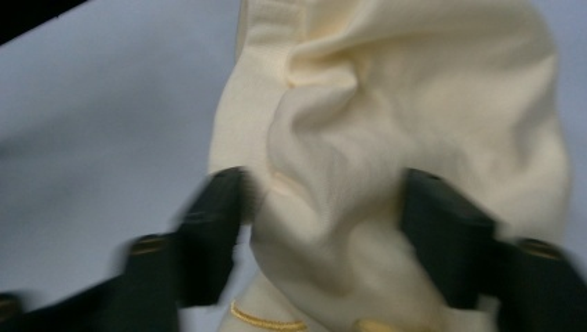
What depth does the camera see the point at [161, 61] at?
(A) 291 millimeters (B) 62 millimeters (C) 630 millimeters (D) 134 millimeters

(A)

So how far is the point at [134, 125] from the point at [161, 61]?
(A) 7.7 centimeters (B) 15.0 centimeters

(A)

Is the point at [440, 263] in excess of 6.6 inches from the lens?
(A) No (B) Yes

(A)

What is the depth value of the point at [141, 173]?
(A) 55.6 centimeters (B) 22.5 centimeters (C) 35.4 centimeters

(B)

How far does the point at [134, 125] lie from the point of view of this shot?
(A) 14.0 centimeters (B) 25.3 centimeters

(B)

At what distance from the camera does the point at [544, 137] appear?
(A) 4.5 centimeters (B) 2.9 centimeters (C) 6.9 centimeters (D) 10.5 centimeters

(D)

